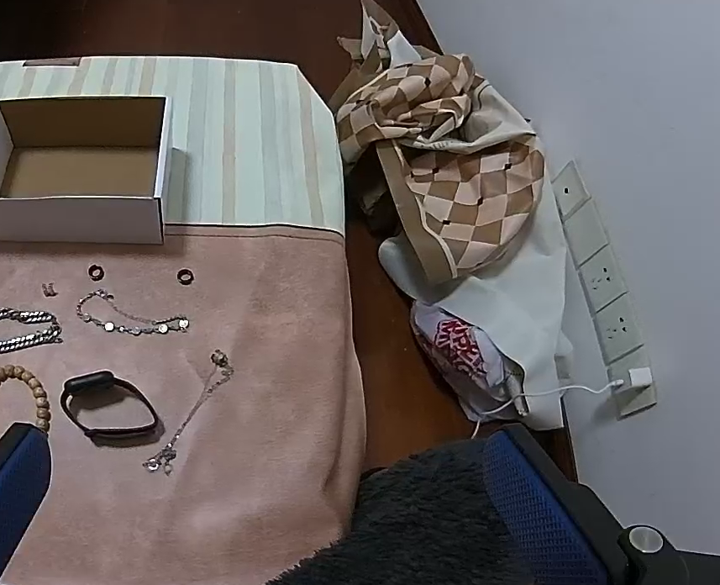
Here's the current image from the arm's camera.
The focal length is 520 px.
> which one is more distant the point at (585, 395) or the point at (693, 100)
The point at (585, 395).
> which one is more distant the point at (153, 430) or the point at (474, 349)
The point at (474, 349).
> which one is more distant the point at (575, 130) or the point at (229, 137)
The point at (575, 130).
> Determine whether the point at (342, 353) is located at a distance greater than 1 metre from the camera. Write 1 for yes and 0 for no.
0
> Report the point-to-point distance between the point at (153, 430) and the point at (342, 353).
Approx. 0.168 metres.
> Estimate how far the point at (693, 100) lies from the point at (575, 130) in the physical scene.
Approx. 0.274 metres.
